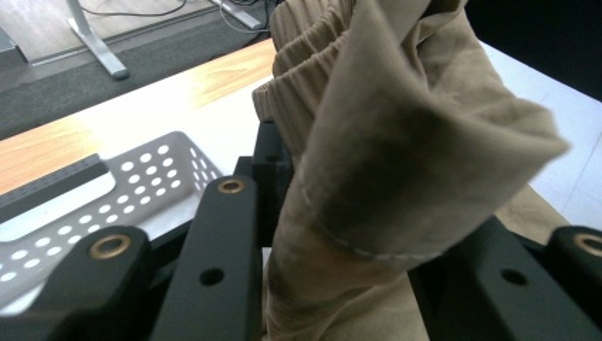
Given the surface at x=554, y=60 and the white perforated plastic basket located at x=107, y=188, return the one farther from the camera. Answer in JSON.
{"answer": "surface at x=554, y=60"}
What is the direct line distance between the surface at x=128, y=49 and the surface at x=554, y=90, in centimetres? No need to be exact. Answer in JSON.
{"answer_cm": 164}
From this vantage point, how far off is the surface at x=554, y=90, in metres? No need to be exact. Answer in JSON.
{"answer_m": 0.53}
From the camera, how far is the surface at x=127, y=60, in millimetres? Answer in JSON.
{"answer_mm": 1417}
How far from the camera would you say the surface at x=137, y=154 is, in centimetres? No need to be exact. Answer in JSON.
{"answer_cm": 24}
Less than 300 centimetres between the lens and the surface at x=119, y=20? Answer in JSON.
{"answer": true}
